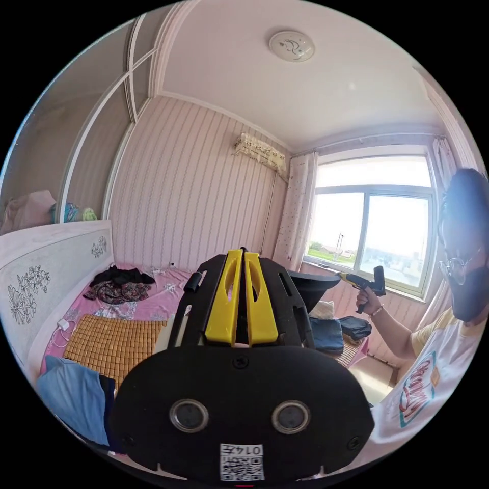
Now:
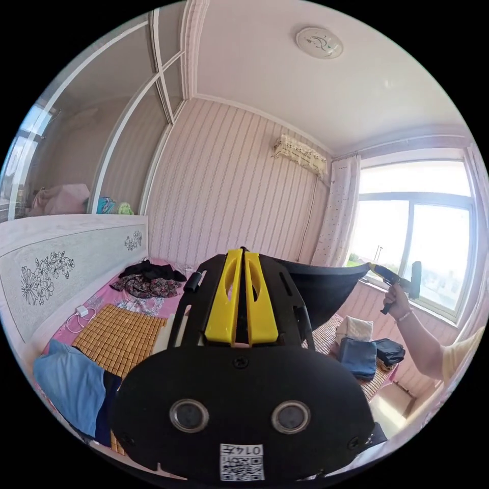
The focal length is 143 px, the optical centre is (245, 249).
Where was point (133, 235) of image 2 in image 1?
[98, 241]
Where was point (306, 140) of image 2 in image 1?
[266, 138]
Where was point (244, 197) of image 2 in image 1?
[205, 195]
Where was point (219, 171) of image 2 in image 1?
[180, 170]
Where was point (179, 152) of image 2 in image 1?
[140, 152]
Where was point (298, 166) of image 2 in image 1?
[257, 163]
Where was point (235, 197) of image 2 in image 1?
[196, 195]
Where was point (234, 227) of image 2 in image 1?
[196, 225]
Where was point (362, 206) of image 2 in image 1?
[319, 199]
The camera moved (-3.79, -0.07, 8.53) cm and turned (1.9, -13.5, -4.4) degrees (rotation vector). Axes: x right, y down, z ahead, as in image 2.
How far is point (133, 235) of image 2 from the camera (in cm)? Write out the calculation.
Same point in image 1: (98, 241)
Lens distortion: too large to triangulate
Estimated depth ≈ 127.5 cm
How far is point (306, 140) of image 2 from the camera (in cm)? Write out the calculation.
Same point in image 1: (266, 138)
Lens distortion: too large to triangulate
Estimated depth ≈ 209.3 cm
